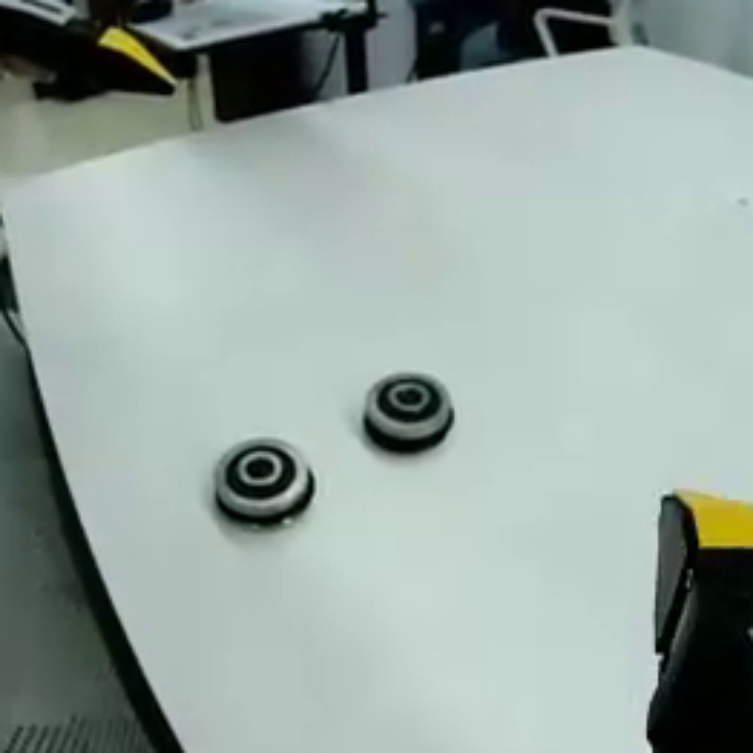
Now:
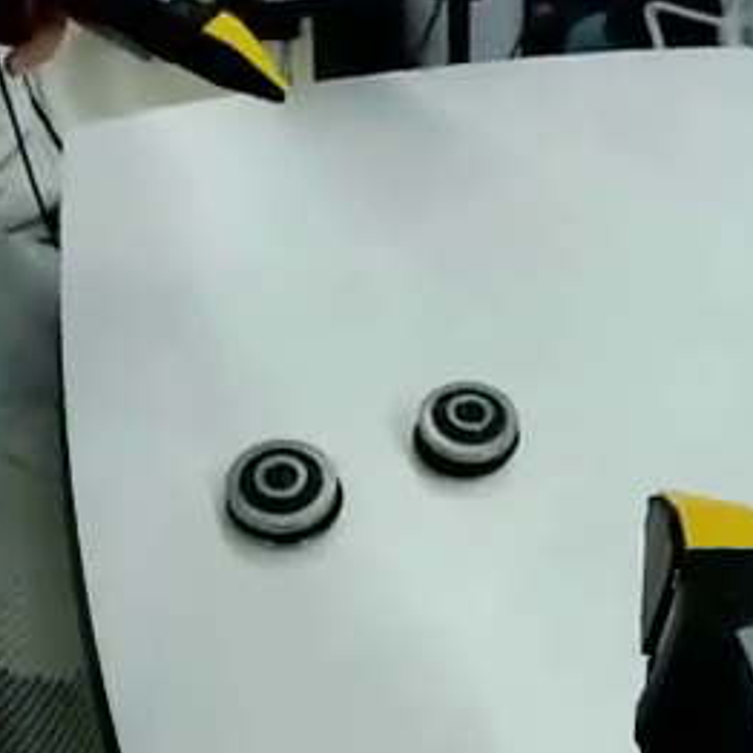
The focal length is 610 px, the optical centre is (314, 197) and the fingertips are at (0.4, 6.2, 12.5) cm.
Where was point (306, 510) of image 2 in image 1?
[284, 494]
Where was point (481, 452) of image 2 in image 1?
[422, 429]
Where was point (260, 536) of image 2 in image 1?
[246, 520]
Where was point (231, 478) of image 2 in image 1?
[217, 473]
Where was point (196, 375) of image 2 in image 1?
[168, 391]
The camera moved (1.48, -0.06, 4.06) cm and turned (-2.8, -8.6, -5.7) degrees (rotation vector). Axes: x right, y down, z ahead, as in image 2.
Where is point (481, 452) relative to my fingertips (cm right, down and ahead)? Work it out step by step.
In image 1: (422, 429)
Lens distortion: too large to triangulate
Estimated depth ≈ 21.5 cm
Right of the camera ≈ 6.5 cm
Down from the camera ≈ 9.9 cm
Offset = (right, down, depth) - fingertips = (6.5, 9.9, 21.5) - (0.4, 6.2, 12.5) = (6.1, 3.7, 9.0) cm
Is that point where the fingertips would close? no
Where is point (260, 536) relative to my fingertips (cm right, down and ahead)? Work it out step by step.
In image 1: (246, 520)
Lens distortion: noticeable, but triangulation still works here
With the camera's turn undone = (246, 520) rotated by (2.8, 8.6, 5.7) degrees = (309, 477)
Disparity in y = 477 - 536 = -59 px
Pixels from centre = 477 - 197 = 280 px
Depth = (focal length * move down - pixels from centre * move ahead) / disparity = (610 * (-0.06) - 280 * 4.06) / (-59) = (-36.6 - 1136.8) / (-59) = -1173.4 / (-59) = 19.9 cm
Right of the camera ≈ -2.0 cm
Down from the camera ≈ 12.4 cm
Offset = (right, down, depth) - fingertips = (-2.0, 12.4, 19.9) - (0.4, 6.2, 12.5) = (-2.4, 6.2, 7.4) cm
Is that point where the fingertips would close? no
